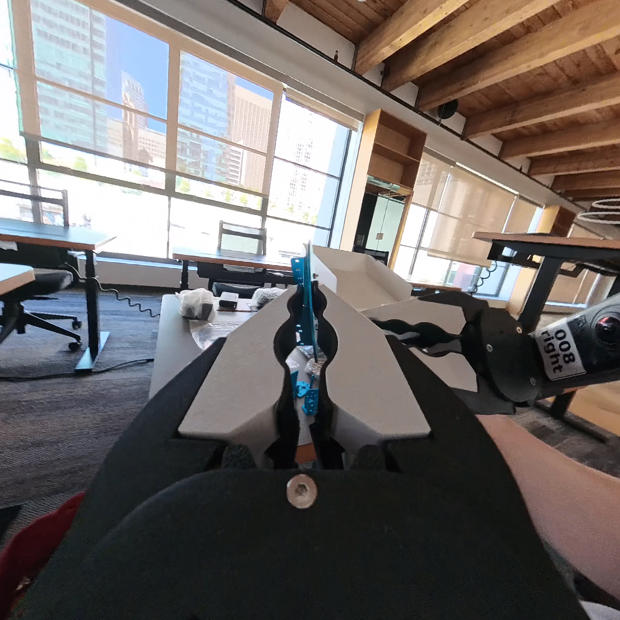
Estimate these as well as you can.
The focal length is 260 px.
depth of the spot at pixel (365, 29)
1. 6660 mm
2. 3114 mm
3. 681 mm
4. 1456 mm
2. 3114 mm
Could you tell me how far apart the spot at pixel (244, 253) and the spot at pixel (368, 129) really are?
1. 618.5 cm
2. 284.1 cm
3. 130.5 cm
2. 284.1 cm
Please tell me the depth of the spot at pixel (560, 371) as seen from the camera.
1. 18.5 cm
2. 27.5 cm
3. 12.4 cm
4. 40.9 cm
1. 18.5 cm
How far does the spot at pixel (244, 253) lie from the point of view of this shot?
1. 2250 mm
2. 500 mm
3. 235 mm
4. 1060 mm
1. 2250 mm
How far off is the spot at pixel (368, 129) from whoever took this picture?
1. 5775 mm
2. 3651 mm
2. 3651 mm
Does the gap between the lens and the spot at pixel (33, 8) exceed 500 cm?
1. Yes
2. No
2. No
